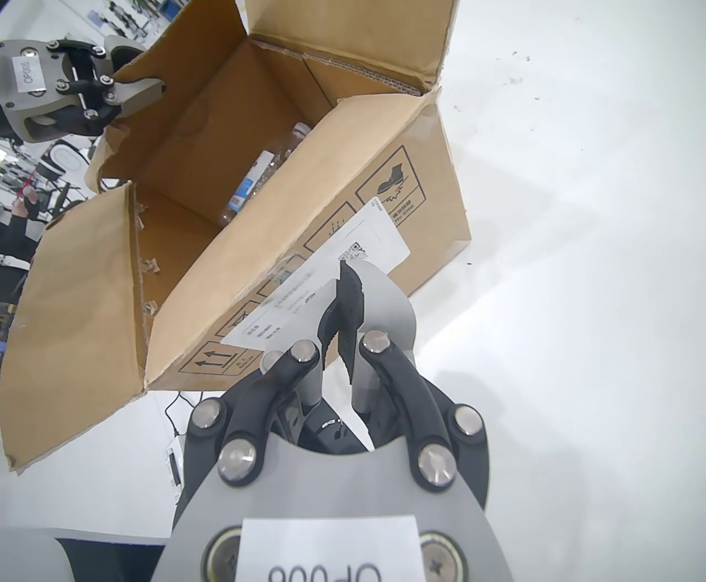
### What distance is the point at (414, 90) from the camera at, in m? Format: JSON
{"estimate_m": 0.138}

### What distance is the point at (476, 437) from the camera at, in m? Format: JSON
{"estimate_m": 0.064}

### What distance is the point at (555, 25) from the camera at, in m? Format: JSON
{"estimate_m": 0.259}

